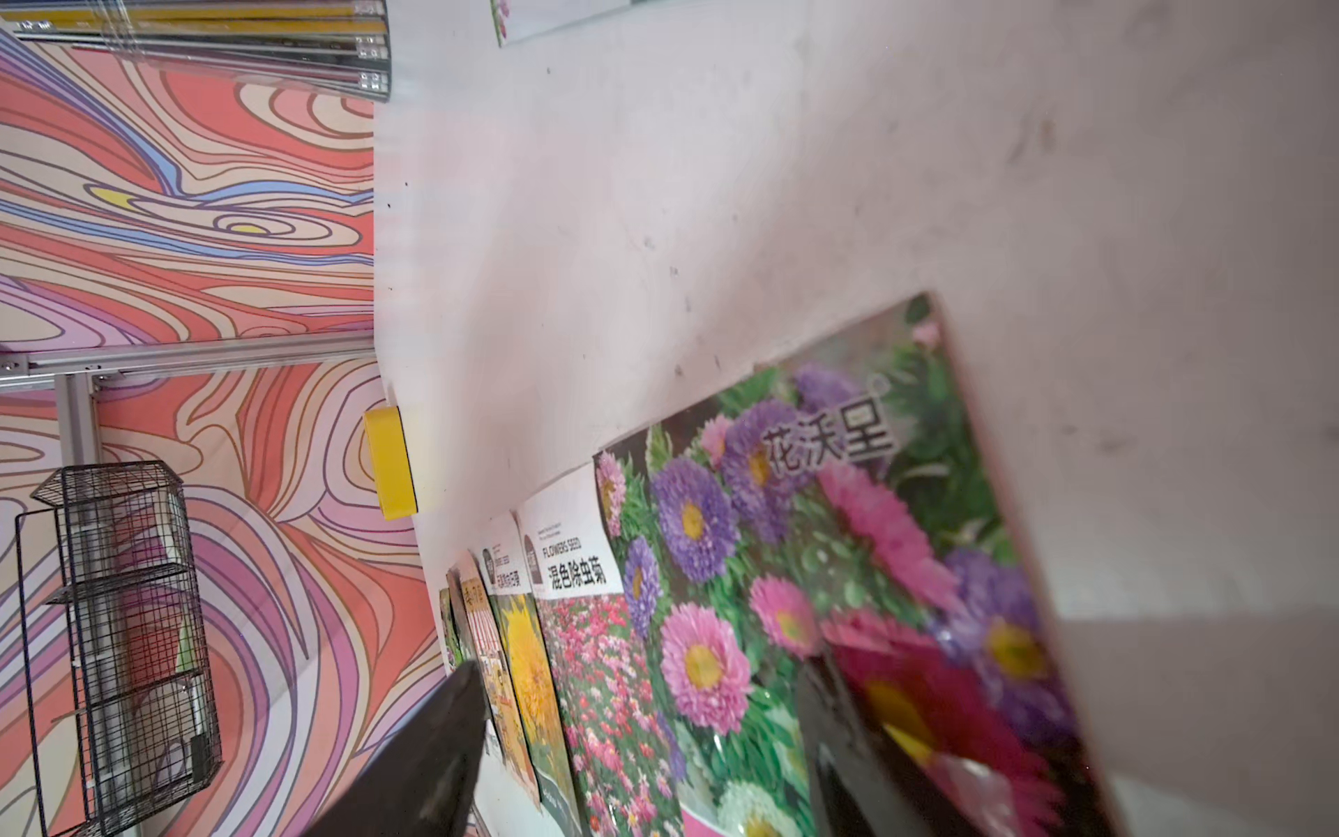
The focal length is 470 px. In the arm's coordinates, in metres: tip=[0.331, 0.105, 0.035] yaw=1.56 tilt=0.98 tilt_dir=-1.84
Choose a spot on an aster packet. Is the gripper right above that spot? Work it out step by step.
Aster packet: at (797, 552)
Spot straight below the gripper: (751, 629)
Offset right in the image ~ 0.011 m
Offset up in the image ~ 0.024 m
Image right, in the arm's axes = (cos(yaw), sin(yaw)) = (cos(1.56), sin(1.56)) = (0.011, 1.000)
Image up, in the arm's axes = (-sin(yaw), cos(yaw)) = (-1.000, 0.011)
Move = offset right * image right + offset up * image up = 0.011 * (0.011, 1.000) + 0.024 * (-1.000, 0.011) = (-0.024, 0.011) m
Target = tip + move = (0.331, 0.105) + (-0.024, 0.011) = (0.307, 0.116) m
Length of the move = sqrt((-0.024)**2 + 0.011**2) = 0.026 m
Lined up (within 0.02 m)? 0.026 >= 0.02, so no
